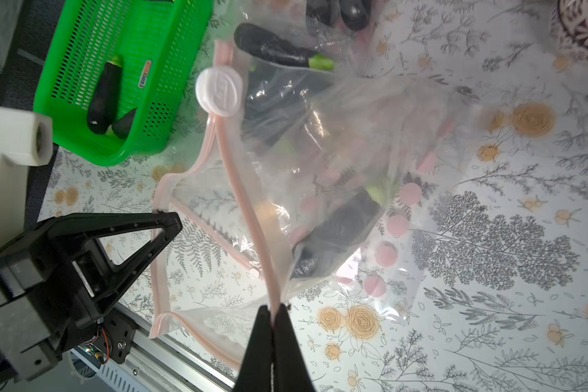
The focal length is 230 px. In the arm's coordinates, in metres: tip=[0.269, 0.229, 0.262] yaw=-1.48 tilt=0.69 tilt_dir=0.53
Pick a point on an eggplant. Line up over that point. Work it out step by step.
Eggplant: at (258, 41)
Where the gripper would land: (329, 251)
Error right in the picture ≈ -0.091 m
Error up in the picture ≈ 0.284 m
Picture right, in the arm's axes = (cos(yaw), sin(yaw)) = (cos(-1.48), sin(-1.48)) = (0.091, -0.996)
Picture up, in the arm's axes = (-sin(yaw), cos(yaw)) = (0.996, 0.091)
Move = error right · picture right + error up · picture up = -0.091 · (0.091, -0.996) + 0.284 · (0.996, 0.091) = (0.275, 0.116) m
Target = tip + move = (0.269, 0.229) + (0.275, 0.116) = (0.544, 0.345) m
Length of the move = √(0.275² + 0.116²) = 0.298 m
Already lined up (within 0.02 m)? 0.298 ≥ 0.02, so no
